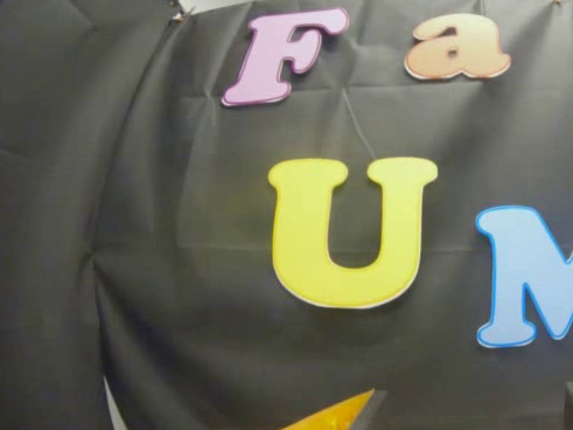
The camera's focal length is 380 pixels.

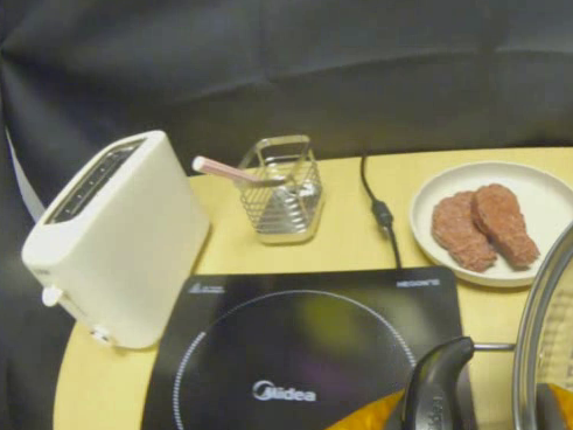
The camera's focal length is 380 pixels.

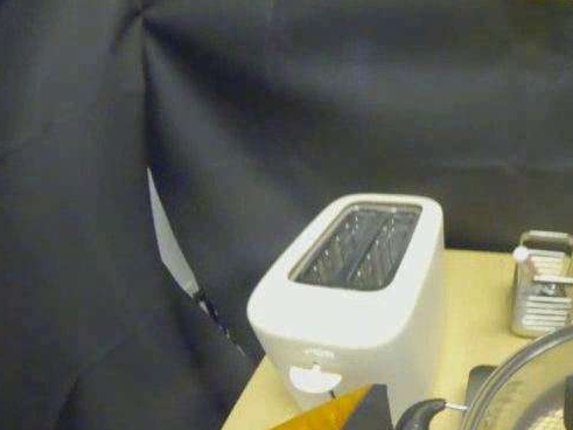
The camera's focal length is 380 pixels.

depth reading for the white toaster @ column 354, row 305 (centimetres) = 25.5
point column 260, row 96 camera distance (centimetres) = 59.3
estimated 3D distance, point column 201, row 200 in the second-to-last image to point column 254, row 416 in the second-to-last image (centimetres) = 43.7
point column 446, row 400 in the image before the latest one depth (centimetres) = 10.4
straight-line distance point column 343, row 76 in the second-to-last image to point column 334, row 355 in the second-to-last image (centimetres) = 41.3
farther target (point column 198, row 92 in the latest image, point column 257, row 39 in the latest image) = point column 198, row 92 in the latest image
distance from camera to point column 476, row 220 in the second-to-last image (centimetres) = 36.2
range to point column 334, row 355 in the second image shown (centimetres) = 27.8
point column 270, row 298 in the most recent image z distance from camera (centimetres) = 28.0
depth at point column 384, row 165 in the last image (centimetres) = 55.5
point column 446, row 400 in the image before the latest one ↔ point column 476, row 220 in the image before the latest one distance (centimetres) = 30.9
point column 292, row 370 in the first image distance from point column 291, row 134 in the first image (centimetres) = 58.6
